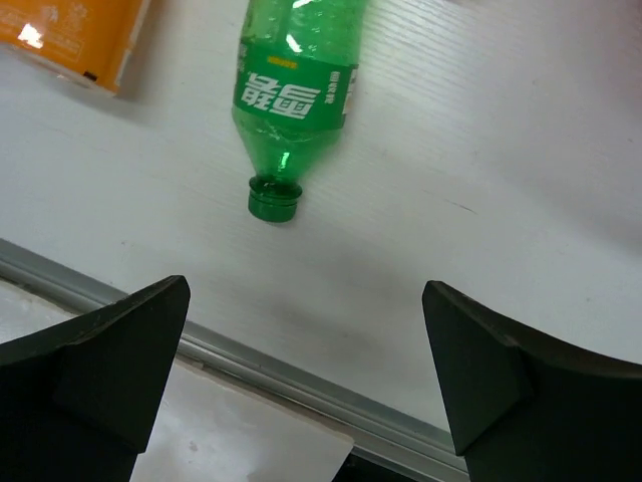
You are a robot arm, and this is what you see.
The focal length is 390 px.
> Is point (423, 460) farther from the camera than point (512, 126)?
yes
> Could you tell me how far apart point (604, 252) and point (205, 103) really are? Report lengths in inches. Digits only.
10.5
> Roughly how far is point (375, 150) from point (423, 460) in the actual scene? Report lengths in inches. Digits only.
9.6
> Does the gap between the lens and point (375, 150) exceed 6.6 in?
yes
> Is distance camera to point (476, 446) smaller than 2 in?
no
